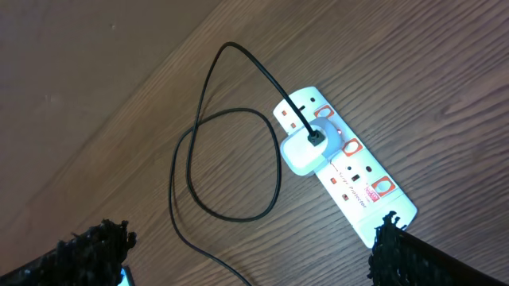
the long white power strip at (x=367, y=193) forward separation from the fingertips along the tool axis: 161 mm
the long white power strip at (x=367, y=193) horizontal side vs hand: right
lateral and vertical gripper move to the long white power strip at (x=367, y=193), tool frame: 124 mm to the right and 97 mm down
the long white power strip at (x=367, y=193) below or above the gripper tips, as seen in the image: above
